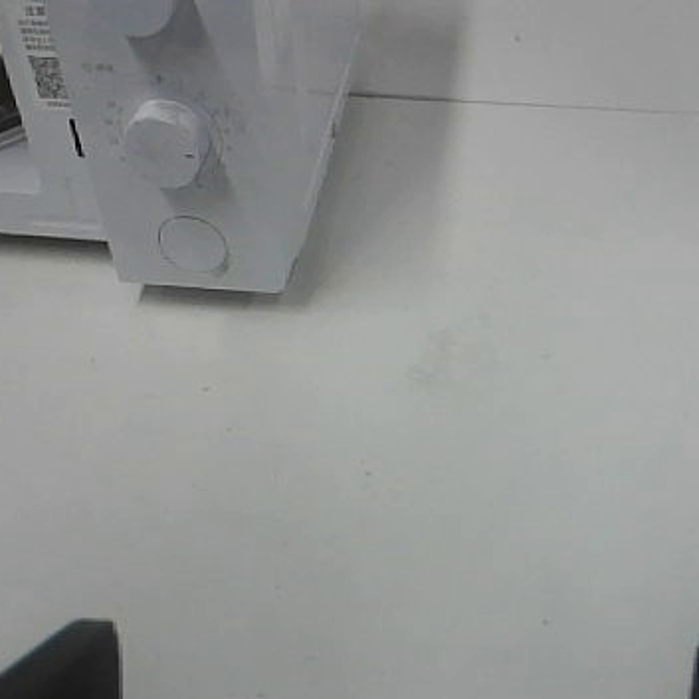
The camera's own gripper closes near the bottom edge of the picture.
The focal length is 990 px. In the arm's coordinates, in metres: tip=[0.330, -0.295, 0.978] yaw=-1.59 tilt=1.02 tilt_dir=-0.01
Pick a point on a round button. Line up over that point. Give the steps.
Round button: at (191, 242)
Spot straight below the gripper: below the picture
Gap right in the picture ≈ -0.109 m
Gap up in the picture ≈ 0.344 m
Picture right, in the arm's axes = (cos(yaw), sin(yaw)) = (cos(-1.59), sin(-1.59)) = (-0.019, -1.000)
Picture up, in the arm's axes = (-sin(yaw), cos(yaw)) = (1.000, -0.019)
Move = gap right × picture right + gap up × picture up = -0.109 × (-0.019, -1.000) + 0.344 × (1.000, -0.019) = (0.346, 0.102) m
Goal = tip + move = (0.330, -0.295) + (0.346, 0.102) = (0.676, -0.193) m
Distance to move = √(0.346² + 0.102²) = 0.361 m
Lined up before the move (within 0.02 m)? 0.361 ≥ 0.02, so no
